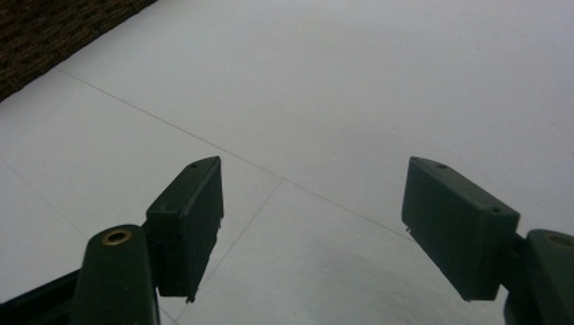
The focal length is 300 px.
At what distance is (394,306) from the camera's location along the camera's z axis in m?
0.130

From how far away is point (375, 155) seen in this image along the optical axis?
0.586ft

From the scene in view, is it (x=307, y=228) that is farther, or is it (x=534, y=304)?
(x=307, y=228)

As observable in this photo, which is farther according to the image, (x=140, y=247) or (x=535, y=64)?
(x=535, y=64)

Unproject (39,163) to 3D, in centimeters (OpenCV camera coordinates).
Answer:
(-18.7, 0.1, 22.1)

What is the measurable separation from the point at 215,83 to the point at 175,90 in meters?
0.036

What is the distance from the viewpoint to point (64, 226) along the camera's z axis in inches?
7.23

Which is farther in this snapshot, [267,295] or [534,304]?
[267,295]

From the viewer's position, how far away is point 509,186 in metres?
0.154

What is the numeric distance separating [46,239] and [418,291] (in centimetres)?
21.4

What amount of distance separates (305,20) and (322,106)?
120 mm

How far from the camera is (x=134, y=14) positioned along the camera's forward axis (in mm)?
347

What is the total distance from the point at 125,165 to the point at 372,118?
0.573 feet

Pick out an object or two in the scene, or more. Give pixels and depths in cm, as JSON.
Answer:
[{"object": "bare tabletop", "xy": [339, 81], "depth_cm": 22.3}]

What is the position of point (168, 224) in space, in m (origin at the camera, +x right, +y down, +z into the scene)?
(-0.027, 0.014, 0.068)

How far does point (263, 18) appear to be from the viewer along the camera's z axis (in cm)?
29.6

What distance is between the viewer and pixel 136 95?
0.253m

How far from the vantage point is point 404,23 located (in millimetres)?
255
